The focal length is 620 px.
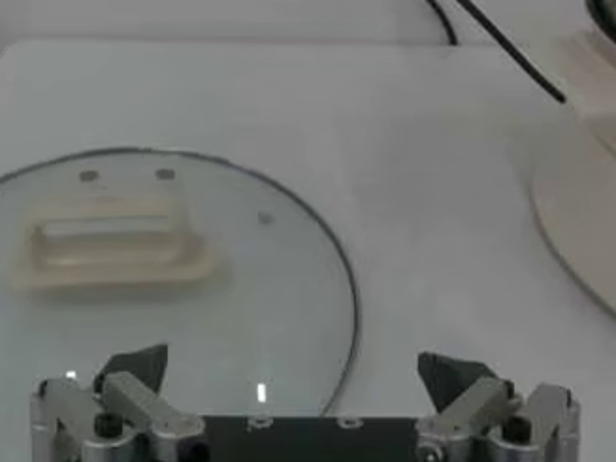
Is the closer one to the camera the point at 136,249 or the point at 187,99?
the point at 136,249

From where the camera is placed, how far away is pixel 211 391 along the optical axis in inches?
12.50

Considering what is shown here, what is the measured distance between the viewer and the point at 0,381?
0.304 metres

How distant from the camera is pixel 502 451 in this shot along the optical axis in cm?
15.0

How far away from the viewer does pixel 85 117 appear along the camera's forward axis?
1.632ft

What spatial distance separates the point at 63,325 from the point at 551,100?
470mm

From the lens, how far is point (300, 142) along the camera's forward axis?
0.498 metres

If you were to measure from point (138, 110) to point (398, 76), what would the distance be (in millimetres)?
248

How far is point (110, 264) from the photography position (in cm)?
33.1

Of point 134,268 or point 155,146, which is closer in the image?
point 134,268

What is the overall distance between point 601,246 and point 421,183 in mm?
137

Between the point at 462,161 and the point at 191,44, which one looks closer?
the point at 462,161

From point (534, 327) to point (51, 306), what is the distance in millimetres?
281

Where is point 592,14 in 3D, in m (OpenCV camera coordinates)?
(0.160, -0.122, 0.357)

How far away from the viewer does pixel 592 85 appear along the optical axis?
33.3 centimetres

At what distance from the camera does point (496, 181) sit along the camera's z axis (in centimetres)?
48.3

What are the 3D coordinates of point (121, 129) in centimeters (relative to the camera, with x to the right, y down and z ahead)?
(-15.1, -8.2, 48.8)
